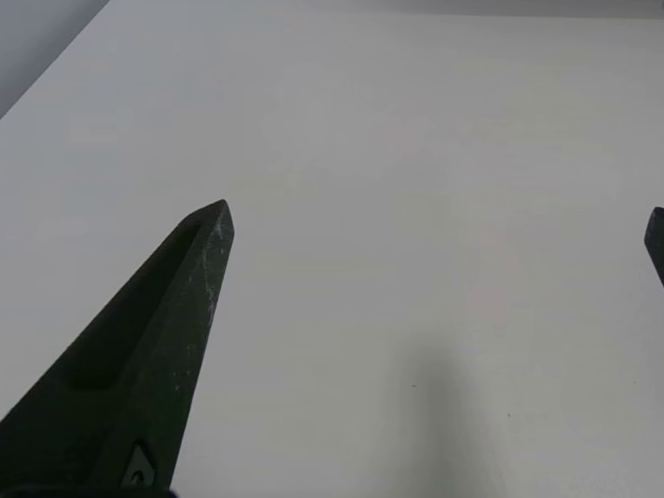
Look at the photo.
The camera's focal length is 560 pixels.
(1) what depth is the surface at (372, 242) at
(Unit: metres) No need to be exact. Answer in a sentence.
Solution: The camera is 0.24 metres from the surface at (372, 242).
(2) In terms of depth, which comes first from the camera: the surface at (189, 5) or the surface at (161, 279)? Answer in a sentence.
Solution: The surface at (161, 279) is closest.
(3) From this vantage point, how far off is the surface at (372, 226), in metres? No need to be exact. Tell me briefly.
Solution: 0.24 metres.
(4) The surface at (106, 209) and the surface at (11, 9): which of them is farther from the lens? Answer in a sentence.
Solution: The surface at (11, 9) is the more distant one.
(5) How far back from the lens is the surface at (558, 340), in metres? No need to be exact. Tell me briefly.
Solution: Estimated at 0.20 metres.
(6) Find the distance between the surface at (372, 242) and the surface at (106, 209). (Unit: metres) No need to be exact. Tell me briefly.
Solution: Roughly 0.12 metres in a straight line.
